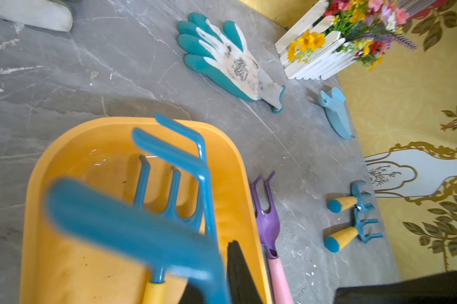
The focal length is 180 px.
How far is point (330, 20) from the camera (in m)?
0.33
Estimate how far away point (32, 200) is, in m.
0.10
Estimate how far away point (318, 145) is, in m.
0.42
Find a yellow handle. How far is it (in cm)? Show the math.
Position in the image: (153, 300)
Edges: (143, 296), (164, 299)
Apparent span = √((164 - 143)² + (299 - 296)²) = 21 px
Physical span ≈ 1.9 cm
Distance = focal length · physical span / apparent span = 180 · 1.9 / 21 = 16.3 cm
